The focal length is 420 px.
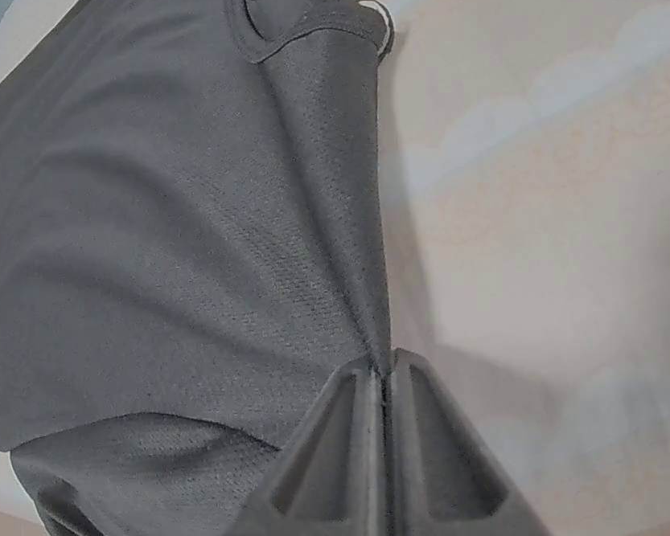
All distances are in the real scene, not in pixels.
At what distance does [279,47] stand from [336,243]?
3.31 inches

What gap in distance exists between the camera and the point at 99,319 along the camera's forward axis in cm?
15.9

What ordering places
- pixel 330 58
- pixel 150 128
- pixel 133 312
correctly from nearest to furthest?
pixel 330 58, pixel 133 312, pixel 150 128

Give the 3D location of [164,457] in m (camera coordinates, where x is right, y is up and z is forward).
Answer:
(-0.051, -0.059, 0.123)

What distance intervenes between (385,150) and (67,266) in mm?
157

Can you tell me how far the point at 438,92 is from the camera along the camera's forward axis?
11.4 cm

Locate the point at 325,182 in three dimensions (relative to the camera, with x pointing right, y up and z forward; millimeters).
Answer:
(-3, 23, 113)

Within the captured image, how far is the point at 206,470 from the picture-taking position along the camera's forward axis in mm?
117

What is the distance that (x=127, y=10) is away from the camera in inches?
9.69

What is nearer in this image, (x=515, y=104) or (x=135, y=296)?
(x=515, y=104)

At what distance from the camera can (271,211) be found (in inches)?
4.89

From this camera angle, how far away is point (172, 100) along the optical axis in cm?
17.6

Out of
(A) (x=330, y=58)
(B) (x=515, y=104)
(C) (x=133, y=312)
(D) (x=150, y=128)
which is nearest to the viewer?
(B) (x=515, y=104)

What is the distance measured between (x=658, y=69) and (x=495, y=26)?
5.2 centimetres

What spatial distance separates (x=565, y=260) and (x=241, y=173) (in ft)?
0.33

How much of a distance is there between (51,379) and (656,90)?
245 mm

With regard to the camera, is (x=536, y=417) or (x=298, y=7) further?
(x=298, y=7)

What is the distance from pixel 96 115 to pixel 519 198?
228 mm

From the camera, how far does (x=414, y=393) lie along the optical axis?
81 mm

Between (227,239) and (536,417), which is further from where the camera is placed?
(227,239)

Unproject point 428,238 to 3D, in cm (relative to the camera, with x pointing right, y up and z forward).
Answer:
(2.4, 0.7, 10.6)

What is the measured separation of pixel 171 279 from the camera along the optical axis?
0.14m

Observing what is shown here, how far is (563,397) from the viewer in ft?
0.28
